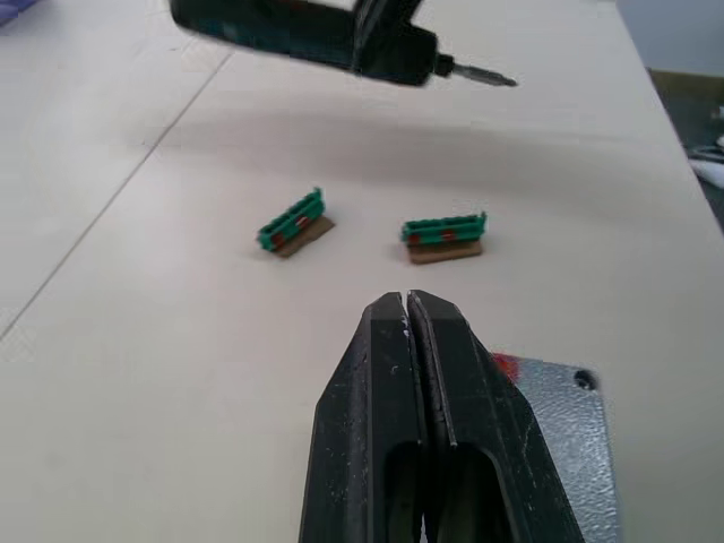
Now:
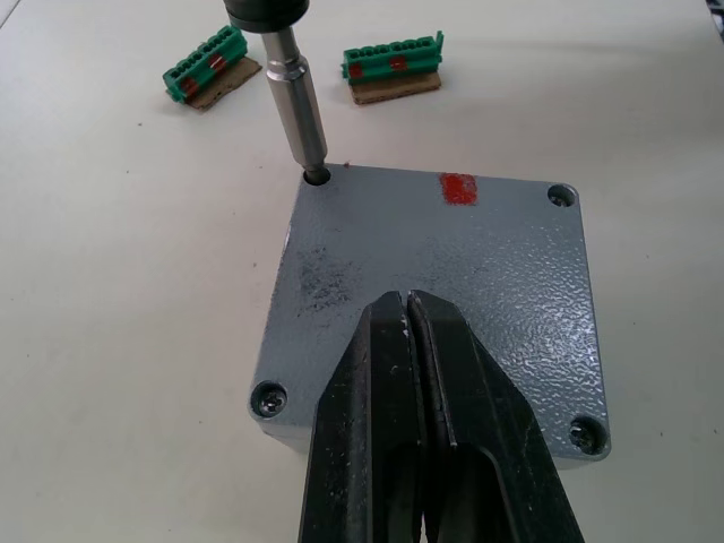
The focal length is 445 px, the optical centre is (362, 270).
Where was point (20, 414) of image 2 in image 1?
[120, 515]
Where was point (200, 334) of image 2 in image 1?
[276, 457]
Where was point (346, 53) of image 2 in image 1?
[407, 224]
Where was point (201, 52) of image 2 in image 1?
[290, 214]
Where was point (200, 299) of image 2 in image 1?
[277, 425]
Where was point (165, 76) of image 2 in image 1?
[260, 232]
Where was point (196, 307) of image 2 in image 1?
[273, 432]
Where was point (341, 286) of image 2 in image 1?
hidden
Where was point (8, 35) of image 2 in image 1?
[139, 184]
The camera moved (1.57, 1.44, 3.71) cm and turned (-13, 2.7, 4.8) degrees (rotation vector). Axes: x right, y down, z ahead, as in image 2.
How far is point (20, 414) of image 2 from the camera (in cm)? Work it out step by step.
Same point in image 1: (120, 515)
Lens distortion: small
Corrected for the turn = (120, 515) rotated by (13, -2.7, -4.8) degrees = (133, 419)
Parallax in x = 133 - 20 = 113 px
Pixels from centre = 133 - 362 = -229 px
Depth = (focal length * move right - pixels from centre * move ahead) / parallax = (445 * 1.57 - (-229) * 3.71) / 113 = (698.65 - (-849.59)) / 113 = 1548.24 / 113 = 13.7 cm
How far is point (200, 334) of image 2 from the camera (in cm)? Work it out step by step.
Same point in image 1: (276, 457)
Lens distortion: small
Corrected for the turn = (276, 457) rotated by (13, -2.7, -4.8) degrees = (271, 355)
Parallax in x = 271 - 200 = 71 px
Pixels from centre = 271 - 362 = -91 px
Depth = (focal length * move right - pixels from centre * move ahead) / parallax = (445 * 1.57 - (-91) * 3.71) / 71 = (698.65 - (-337.61)) / 71 = 1036.26 / 71 = 14.6 cm
